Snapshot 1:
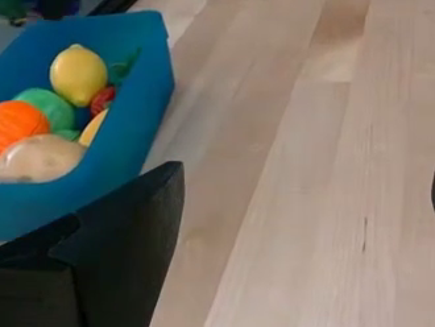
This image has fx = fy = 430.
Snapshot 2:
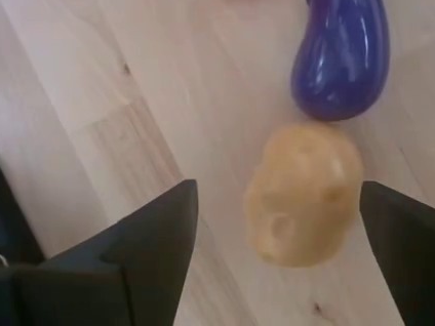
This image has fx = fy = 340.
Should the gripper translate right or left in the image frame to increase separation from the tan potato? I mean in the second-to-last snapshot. right
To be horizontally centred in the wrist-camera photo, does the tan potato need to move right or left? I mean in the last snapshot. left
